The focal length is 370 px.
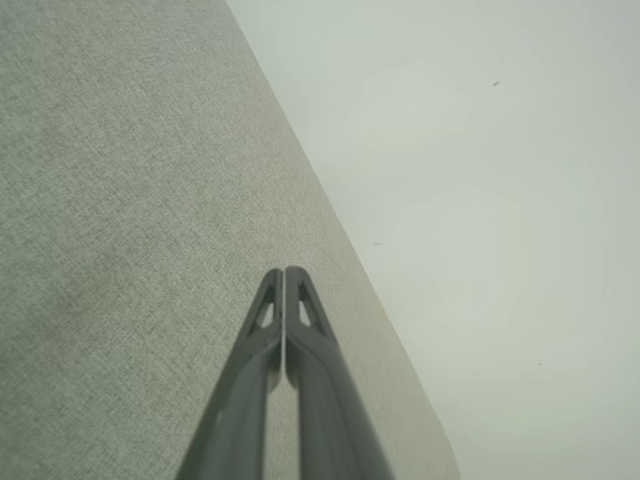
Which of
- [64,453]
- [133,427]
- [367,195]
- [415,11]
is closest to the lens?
[64,453]

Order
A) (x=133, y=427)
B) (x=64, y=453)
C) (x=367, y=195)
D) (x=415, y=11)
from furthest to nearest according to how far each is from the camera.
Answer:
(x=367, y=195) → (x=415, y=11) → (x=133, y=427) → (x=64, y=453)

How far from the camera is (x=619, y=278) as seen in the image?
64.4 centimetres

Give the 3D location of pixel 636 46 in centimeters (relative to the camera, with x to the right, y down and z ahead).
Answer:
(40.4, -24.8, 51.2)

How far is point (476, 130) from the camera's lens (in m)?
0.599

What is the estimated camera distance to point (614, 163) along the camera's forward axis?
600mm

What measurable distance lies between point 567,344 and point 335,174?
1.827ft

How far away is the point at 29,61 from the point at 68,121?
3.2cm

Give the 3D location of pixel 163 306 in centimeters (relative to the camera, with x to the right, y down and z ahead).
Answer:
(-8.4, 3.5, 19.0)

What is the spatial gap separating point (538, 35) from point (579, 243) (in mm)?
337

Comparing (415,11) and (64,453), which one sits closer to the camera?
(64,453)

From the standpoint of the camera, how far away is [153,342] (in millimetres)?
176

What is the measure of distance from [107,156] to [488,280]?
66.9cm

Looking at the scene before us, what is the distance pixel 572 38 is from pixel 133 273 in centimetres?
63.2

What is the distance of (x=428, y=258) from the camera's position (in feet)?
2.265

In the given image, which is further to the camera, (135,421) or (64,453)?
(135,421)

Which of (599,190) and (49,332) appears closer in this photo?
(49,332)

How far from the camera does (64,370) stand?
13.5 cm

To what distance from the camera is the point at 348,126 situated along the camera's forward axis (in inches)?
23.93

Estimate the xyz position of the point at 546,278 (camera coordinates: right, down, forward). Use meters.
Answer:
(0.399, 0.069, 0.688)

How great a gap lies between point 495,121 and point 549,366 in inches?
19.89

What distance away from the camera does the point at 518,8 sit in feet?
1.744

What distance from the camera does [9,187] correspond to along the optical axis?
13.9 cm
